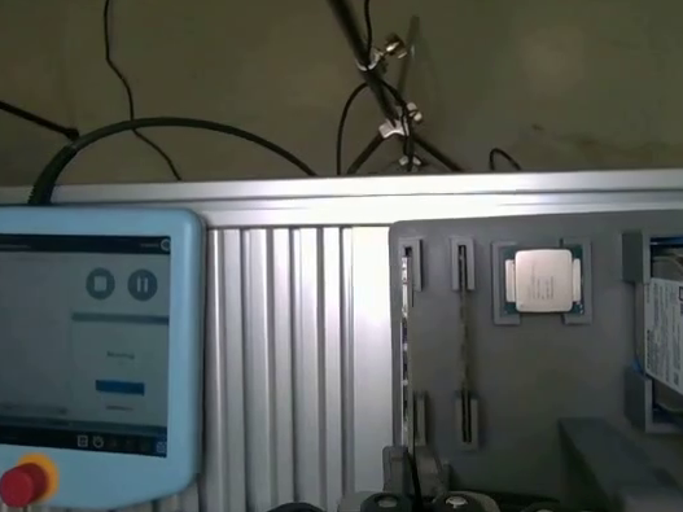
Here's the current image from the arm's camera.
distance from camera to the surface at (179, 187)?

16.2in

Is the surface at (446, 502) less than 2in out from the lens? Return a boolean.

false

In this picture, how far from the camera is the surface at (274, 350)?

15.6in

please estimate depth for the surface at (490, 328)

14.0in

At what distance from the camera does the surface at (233, 405) appear?

15.8in

Find the depth of the surface at (627, 139).

44.1in

Say the depth of the surface at (655, 381).

11.8in

I'm wondering how far the surface at (233, 405) is from the surface at (274, 350).

2.1in

